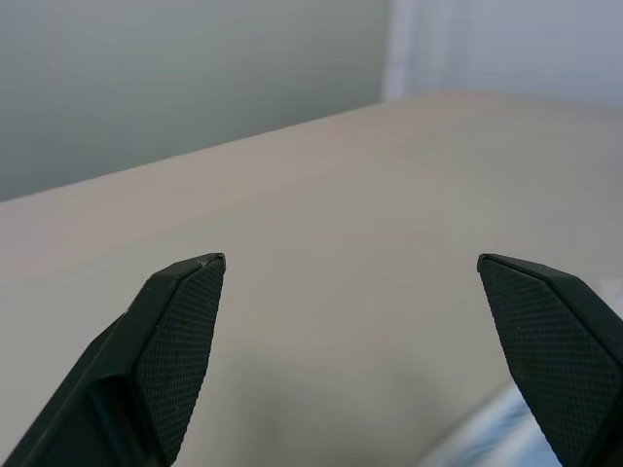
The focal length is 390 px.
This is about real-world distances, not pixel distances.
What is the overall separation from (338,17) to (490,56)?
34.9 centimetres

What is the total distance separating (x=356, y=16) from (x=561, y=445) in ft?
2.993

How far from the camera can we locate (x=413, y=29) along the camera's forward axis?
0.904 meters

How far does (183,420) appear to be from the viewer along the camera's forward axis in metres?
0.074

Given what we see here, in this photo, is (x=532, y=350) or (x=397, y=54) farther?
(x=397, y=54)

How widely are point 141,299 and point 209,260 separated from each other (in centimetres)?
2.5

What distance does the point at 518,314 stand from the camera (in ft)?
0.277

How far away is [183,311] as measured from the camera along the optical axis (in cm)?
7.5

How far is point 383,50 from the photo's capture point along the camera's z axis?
2.927 feet

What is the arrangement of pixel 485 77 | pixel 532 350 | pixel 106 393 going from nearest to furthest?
1. pixel 106 393
2. pixel 532 350
3. pixel 485 77

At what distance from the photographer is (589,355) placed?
0.206 ft

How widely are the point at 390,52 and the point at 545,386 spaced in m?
0.952

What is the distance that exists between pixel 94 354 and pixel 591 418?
81 millimetres

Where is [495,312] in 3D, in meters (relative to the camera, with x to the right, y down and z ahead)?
(0.047, 0.020, 0.096)

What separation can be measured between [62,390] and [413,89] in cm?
103.8

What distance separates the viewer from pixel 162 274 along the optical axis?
0.078m

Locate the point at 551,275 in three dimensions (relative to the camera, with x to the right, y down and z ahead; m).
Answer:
(0.048, 0.008, 0.077)

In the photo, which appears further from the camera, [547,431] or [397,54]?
[397,54]

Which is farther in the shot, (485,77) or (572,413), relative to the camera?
(485,77)

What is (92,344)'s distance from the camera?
2.48 inches

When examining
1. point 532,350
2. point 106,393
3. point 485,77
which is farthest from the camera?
point 485,77

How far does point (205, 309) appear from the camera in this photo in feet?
0.292

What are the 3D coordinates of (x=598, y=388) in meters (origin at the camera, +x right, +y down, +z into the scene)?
(0.046, 0.025, 0.061)
